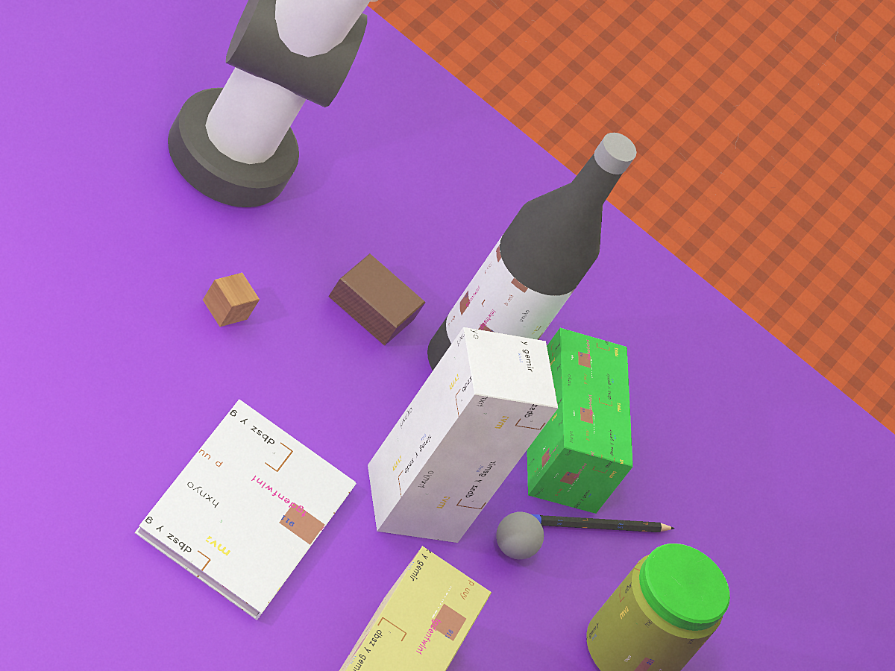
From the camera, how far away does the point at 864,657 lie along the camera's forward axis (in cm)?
304.1

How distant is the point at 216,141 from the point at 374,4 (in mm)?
1479

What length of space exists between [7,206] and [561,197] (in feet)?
1.529

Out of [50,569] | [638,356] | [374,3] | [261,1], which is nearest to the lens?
[50,569]

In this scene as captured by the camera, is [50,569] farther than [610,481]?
No

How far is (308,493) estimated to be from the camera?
2875 millimetres

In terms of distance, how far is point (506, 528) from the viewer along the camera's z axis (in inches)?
114.85

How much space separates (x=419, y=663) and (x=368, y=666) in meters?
0.045

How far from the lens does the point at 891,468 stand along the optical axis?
3.200 metres

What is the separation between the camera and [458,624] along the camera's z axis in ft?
9.074

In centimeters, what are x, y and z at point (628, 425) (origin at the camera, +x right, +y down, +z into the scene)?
(15.4, 7.6, 298.7)

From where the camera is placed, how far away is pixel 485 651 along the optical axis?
286.6 centimetres

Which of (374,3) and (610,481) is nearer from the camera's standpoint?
(610,481)

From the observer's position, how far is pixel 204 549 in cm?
279.4

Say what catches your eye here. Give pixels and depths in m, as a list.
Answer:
- book [246, 509]: 2.837 m
- jar [659, 612]: 2.833 m

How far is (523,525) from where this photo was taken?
291.4 cm

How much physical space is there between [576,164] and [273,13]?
1572mm

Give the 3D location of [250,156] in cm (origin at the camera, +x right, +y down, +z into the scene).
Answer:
(-17.1, -15.4, 303.5)
